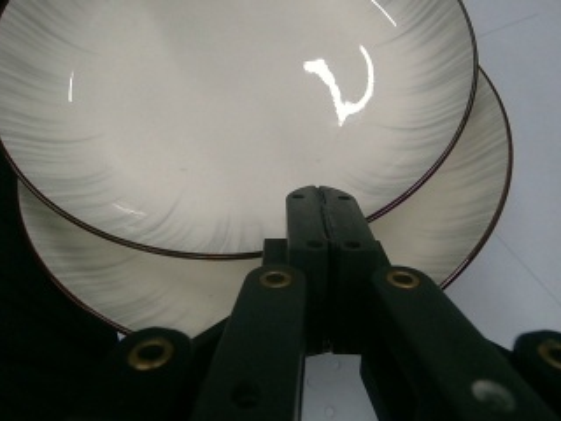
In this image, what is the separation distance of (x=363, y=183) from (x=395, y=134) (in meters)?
0.026

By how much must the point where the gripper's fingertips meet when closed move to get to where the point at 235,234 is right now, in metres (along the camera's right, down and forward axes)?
(-0.029, 0.003, 0.044)

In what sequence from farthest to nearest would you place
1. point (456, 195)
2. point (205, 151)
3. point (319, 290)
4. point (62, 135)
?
point (205, 151) → point (62, 135) → point (456, 195) → point (319, 290)

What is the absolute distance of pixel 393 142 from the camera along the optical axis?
16.4 centimetres

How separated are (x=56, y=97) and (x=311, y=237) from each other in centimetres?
13.9

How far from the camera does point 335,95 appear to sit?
0.188 meters

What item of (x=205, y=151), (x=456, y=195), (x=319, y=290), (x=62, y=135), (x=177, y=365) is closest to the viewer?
(x=177, y=365)

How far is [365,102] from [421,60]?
0.030 m

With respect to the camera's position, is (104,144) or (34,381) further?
(34,381)

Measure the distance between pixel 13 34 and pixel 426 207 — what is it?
6.52 inches

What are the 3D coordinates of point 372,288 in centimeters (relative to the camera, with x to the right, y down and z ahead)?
(1.7, 1.4, 7.0)

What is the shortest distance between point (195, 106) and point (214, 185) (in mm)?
45

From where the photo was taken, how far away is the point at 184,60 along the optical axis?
0.193 m

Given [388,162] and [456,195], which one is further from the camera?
[388,162]

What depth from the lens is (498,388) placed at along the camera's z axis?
0.046 metres

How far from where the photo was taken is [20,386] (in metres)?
0.190

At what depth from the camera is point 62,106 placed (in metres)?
0.162

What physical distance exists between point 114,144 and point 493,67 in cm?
20.5

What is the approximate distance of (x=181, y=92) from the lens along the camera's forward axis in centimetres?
18.9

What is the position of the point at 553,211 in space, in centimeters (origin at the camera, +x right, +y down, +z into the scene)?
(11.7, 0.0, 16.0)

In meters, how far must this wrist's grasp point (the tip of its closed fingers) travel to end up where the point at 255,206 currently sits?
0.059

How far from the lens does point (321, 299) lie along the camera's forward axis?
0.080m

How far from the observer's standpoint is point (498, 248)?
0.502 ft

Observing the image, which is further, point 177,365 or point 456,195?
point 456,195

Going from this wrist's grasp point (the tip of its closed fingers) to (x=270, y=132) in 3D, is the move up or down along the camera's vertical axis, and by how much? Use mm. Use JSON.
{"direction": "up", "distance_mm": 44}

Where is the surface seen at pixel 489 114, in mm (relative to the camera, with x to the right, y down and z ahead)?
(71, -32, 127)

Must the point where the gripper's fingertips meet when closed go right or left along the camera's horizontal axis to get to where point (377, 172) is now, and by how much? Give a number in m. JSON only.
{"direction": "right", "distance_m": 0.031}
